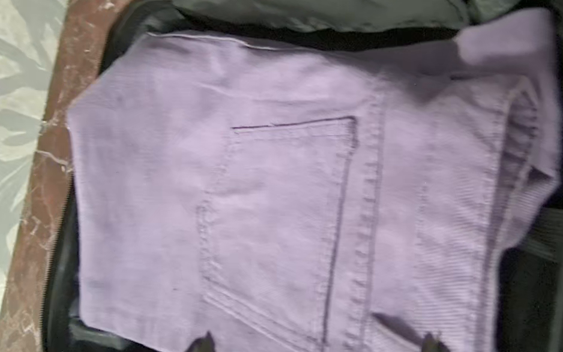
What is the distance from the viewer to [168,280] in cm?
34.1

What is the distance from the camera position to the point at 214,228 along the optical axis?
320mm

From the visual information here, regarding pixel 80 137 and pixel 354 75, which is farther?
pixel 80 137

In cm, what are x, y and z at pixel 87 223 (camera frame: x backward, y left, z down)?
(-34.8, 15.5, 3.4)

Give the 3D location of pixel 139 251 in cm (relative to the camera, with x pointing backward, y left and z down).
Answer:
(-36.0, 11.7, 5.7)

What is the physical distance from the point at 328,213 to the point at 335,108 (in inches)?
2.34

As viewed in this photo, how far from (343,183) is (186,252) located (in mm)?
155

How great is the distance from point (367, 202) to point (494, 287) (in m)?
0.076

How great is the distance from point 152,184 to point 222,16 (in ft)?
0.476

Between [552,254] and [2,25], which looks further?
[2,25]

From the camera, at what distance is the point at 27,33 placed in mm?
681

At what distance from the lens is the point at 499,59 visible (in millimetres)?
184

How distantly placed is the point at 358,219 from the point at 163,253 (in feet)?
0.612

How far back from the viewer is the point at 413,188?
0.199 metres

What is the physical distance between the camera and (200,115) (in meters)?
0.327

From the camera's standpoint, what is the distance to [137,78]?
1.089 feet

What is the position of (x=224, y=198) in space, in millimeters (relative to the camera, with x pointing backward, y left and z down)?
(-314, 42, 15)

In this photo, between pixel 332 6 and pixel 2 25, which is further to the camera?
pixel 2 25

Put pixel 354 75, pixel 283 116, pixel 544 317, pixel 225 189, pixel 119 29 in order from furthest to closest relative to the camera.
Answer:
pixel 119 29 > pixel 225 189 > pixel 283 116 > pixel 354 75 > pixel 544 317

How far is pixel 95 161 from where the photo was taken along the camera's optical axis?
13.40 inches

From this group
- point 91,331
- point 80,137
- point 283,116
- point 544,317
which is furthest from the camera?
point 91,331

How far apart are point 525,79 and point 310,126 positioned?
5.01 inches

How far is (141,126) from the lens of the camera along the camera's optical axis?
1.136 feet
